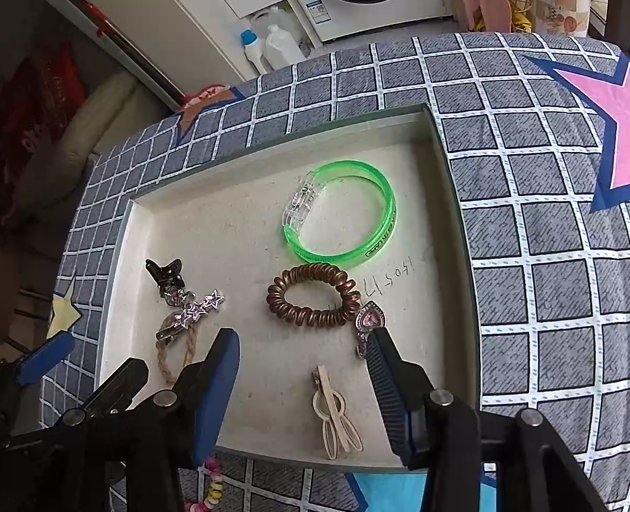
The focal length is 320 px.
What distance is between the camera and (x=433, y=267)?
0.179 m

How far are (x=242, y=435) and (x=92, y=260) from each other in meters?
0.311

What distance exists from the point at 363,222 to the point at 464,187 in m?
0.071

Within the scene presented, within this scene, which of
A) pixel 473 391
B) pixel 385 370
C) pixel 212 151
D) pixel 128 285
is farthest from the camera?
pixel 212 151

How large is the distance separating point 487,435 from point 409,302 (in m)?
0.116

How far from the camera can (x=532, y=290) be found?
154mm

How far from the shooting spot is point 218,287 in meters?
0.238

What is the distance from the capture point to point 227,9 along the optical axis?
98.4 cm

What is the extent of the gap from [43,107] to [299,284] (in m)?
1.840

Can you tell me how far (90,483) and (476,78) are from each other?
32.1 cm

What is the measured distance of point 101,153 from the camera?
0.923 m

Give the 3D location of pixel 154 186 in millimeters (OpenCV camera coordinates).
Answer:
(-154, -68, 279)

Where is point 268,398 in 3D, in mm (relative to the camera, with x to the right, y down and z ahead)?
(-29, 92, 191)

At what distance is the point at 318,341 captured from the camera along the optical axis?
7.55 inches

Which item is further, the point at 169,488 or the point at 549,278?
the point at 549,278

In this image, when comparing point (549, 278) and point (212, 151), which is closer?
point (549, 278)

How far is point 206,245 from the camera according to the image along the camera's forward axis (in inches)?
10.19

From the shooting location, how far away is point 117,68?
975mm

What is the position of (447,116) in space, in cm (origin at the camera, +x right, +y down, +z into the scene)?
(10.2, -10.6, 21.3)

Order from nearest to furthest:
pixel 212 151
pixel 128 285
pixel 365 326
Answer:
pixel 365 326, pixel 128 285, pixel 212 151

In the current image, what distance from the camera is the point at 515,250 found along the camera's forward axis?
16.5 cm

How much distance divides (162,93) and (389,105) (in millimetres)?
1211

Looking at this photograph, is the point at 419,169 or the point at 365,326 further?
the point at 419,169
